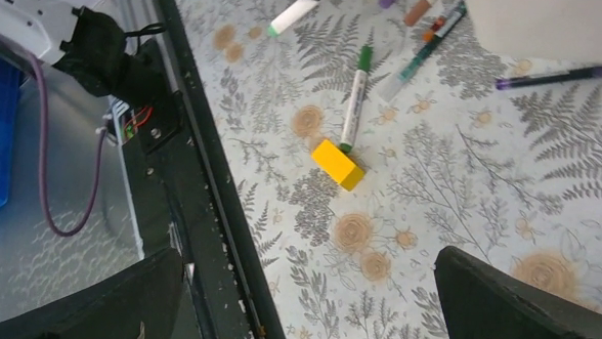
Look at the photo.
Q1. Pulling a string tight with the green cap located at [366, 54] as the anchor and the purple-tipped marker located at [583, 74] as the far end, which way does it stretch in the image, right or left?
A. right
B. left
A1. A

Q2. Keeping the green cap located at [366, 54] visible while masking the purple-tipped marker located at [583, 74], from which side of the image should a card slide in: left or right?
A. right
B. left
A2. A

